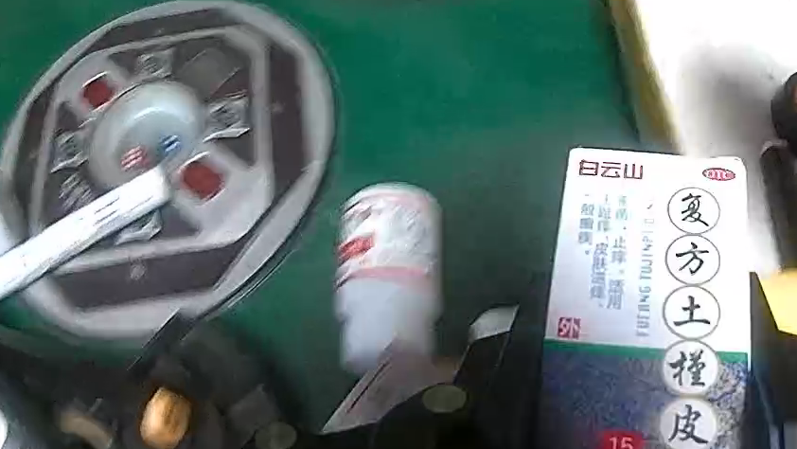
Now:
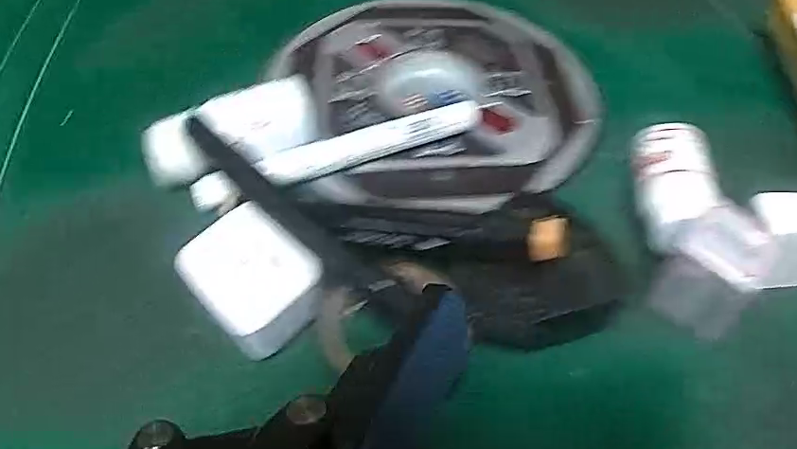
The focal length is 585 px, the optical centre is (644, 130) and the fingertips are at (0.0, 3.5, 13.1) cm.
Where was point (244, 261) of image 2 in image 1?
out of view
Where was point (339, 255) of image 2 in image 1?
[21, 410]
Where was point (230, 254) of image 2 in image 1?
out of view
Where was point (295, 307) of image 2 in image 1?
out of view
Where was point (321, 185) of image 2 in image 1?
[28, 297]
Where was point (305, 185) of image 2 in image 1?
[7, 303]
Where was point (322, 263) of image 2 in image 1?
[10, 421]
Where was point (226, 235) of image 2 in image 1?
out of view
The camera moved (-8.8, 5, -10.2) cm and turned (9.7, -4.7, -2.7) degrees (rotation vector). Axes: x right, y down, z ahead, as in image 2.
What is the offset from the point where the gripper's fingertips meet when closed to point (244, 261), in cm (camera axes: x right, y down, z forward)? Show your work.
Match in image 1: out of view, so can't triangulate
Depth ≈ 16.6 cm
Right of the camera ≈ -14.0 cm
Down from the camera ≈ 4.6 cm
Offset = (right, down, depth) - fingertips = (-14.0, 4.6, 16.6) - (0.0, 3.5, 13.1) = (-14.0, 1.1, 3.5) cm
Would the fingertips close on that exact spot? no
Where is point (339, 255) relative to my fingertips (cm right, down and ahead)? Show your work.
Match in image 1: (21, 410)
Lens distortion: too large to triangulate
Depth ≈ 18.3 cm
Right of the camera ≈ -10.8 cm
Down from the camera ≈ 4.4 cm
Offset = (right, down, depth) - fingertips = (-10.8, 4.4, 18.3) - (0.0, 3.5, 13.1) = (-10.8, 0.9, 5.2) cm
Would the fingertips close on that exact spot? no
